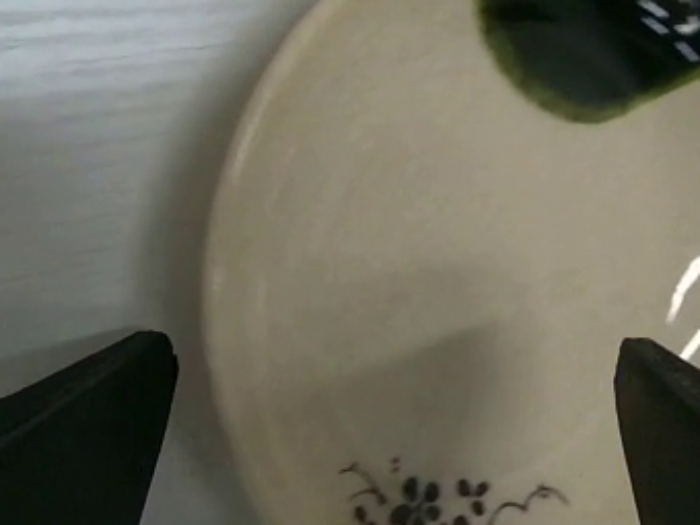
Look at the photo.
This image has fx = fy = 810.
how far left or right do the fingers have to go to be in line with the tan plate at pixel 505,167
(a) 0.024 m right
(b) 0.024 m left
(a)
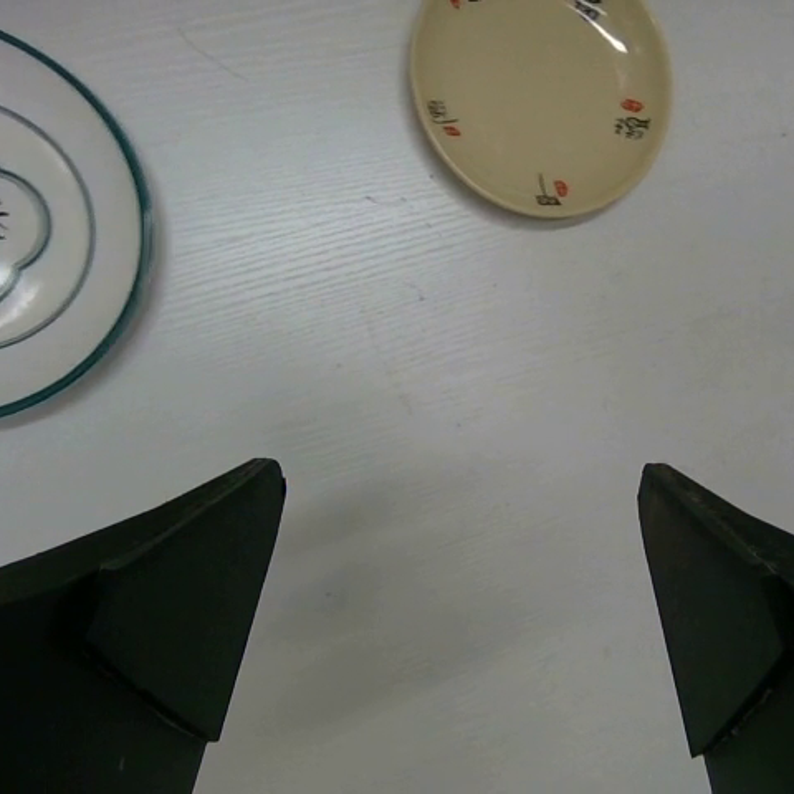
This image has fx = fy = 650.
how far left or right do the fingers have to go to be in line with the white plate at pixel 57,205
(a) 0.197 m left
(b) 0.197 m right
(a)
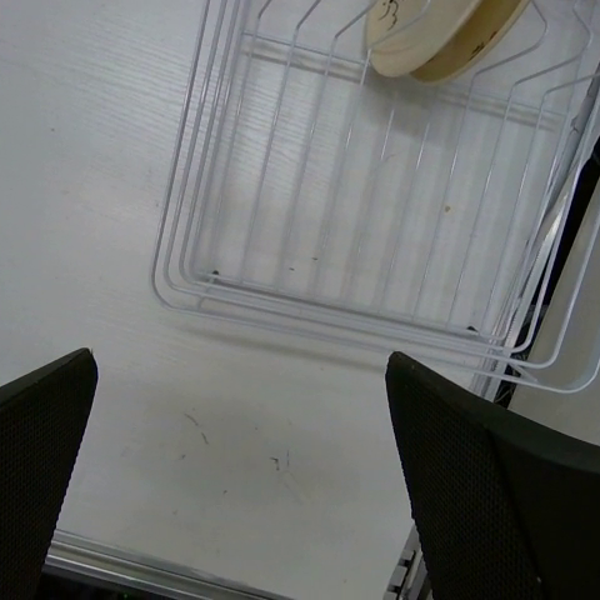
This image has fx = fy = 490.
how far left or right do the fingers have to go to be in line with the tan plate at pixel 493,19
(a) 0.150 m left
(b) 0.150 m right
(b)
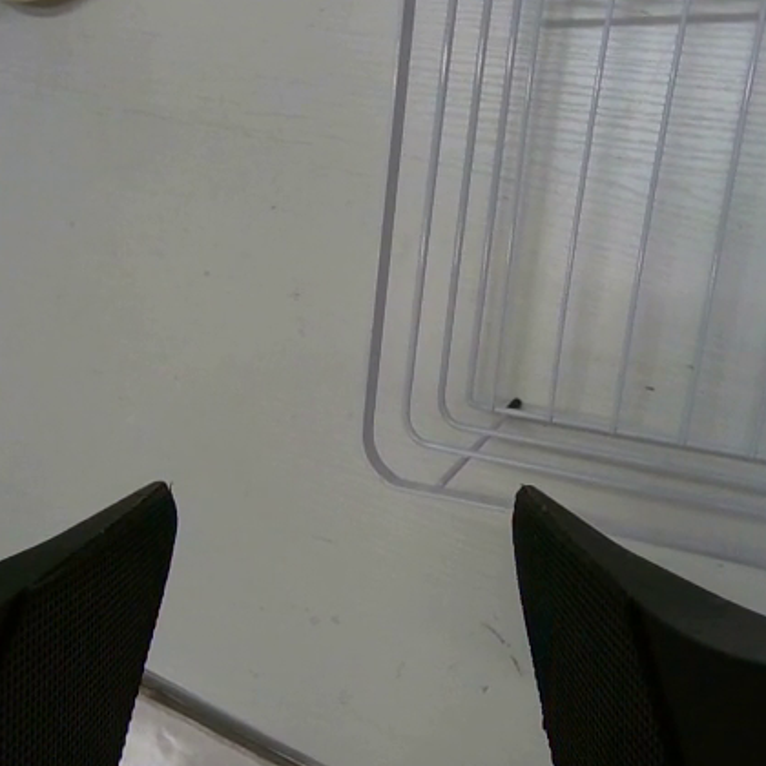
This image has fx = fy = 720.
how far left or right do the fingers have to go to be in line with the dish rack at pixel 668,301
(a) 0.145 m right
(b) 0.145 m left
(a)
